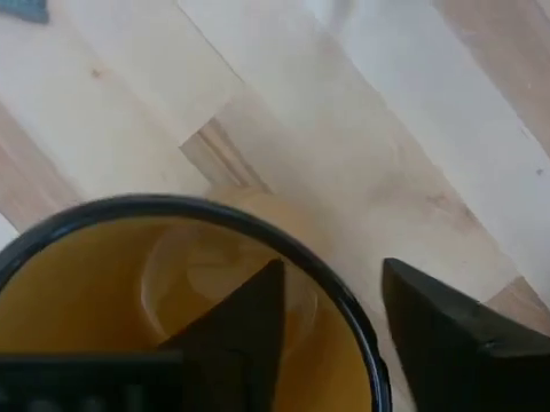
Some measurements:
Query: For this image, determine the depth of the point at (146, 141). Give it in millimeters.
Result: About 190 millimeters.
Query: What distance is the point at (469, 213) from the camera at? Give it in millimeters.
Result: Its depth is about 183 millimeters.
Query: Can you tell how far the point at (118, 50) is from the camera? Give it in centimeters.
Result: I'd estimate 18.3 centimeters.
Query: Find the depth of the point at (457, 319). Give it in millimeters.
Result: 67 millimeters, roughly.
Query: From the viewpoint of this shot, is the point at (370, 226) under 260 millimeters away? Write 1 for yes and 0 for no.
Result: 1
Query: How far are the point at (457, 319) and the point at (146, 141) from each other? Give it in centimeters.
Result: The distance is about 16.7 centimeters.
